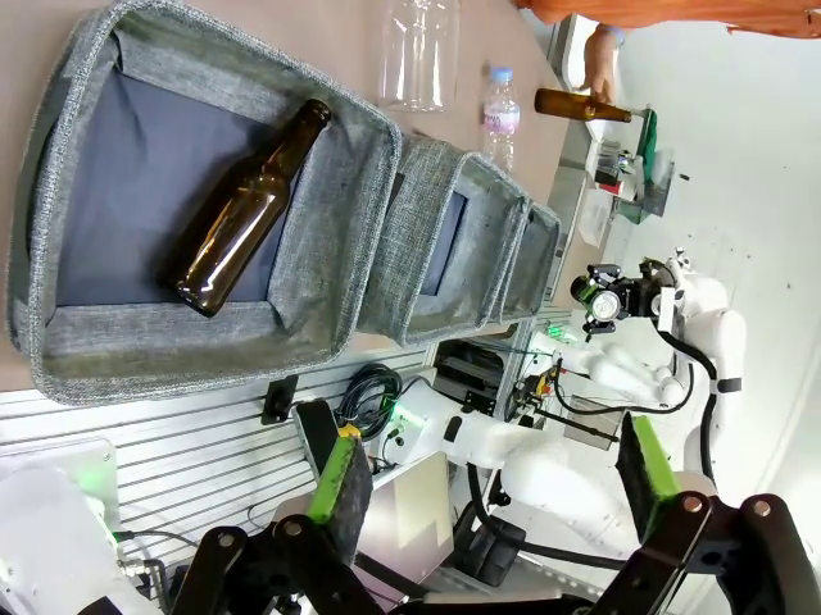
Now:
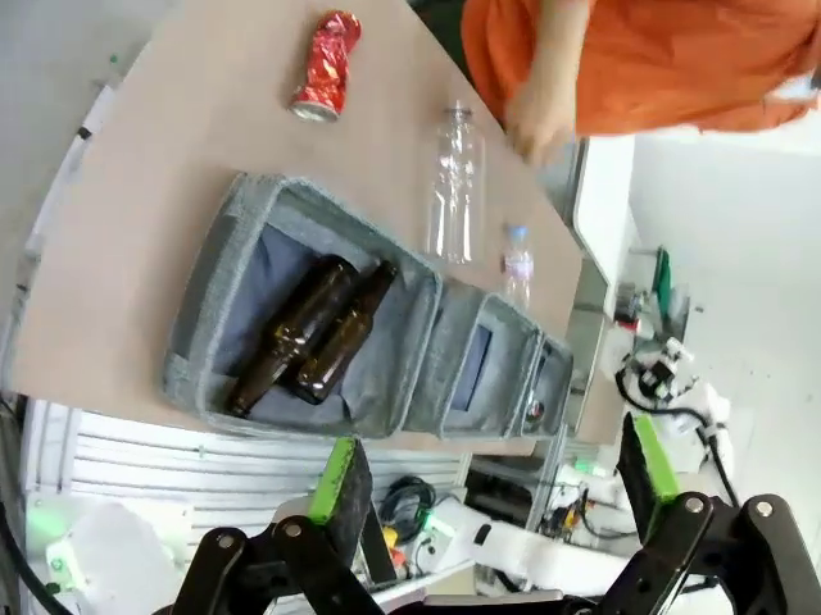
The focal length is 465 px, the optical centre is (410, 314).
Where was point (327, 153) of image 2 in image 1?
out of view
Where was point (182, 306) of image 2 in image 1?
[12, 226]
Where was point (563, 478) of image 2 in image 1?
[536, 345]
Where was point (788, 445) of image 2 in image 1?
[764, 328]
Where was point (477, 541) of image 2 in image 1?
[448, 436]
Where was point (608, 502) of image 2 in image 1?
[581, 373]
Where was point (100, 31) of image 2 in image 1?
out of view
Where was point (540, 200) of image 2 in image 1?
[526, 37]
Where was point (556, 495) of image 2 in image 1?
[528, 363]
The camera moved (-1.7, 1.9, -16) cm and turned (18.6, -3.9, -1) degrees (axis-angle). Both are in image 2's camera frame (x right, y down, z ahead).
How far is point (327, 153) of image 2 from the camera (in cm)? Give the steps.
Same point in image 1: out of view, so can't triangulate
Estimated depth: about 50.1 cm
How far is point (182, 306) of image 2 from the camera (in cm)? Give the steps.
Same point in image 1: (12, 226)
Lens distortion: too large to triangulate
Estimated depth: about 37.9 cm
